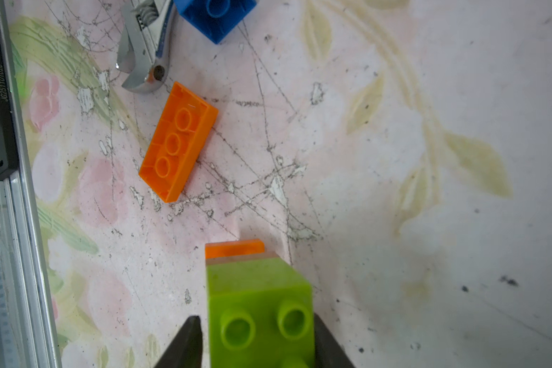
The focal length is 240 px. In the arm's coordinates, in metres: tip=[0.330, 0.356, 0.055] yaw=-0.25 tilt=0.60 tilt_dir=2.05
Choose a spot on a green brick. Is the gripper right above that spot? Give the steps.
Green brick: pixel (262, 334)
Spot straight below the gripper: (250, 328)
Gap right in the image ≈ 0.014 m
Gap up in the image ≈ 0.013 m (measured parallel to the ground, though from here the point appears below the landing spot)
Image right, in the arm's axes = (cos(yaw), sin(yaw)) = (cos(-0.25), sin(-0.25)) = (0.969, -0.247)
Image up, in the arm's axes = (-sin(yaw), cos(yaw)) = (0.247, 0.969)
Move = gap right * image right + gap up * image up = 0.014 * (0.969, -0.247) + 0.013 * (0.247, 0.969) = (0.017, 0.009) m
Goal = tip + move = (0.330, 0.356) + (0.017, 0.009) = (0.347, 0.365) m
Length of the move = sqrt(0.017^2 + 0.009^2) = 0.019 m
Lined up (within 0.02 m)? 0.019 < 0.02, so yes
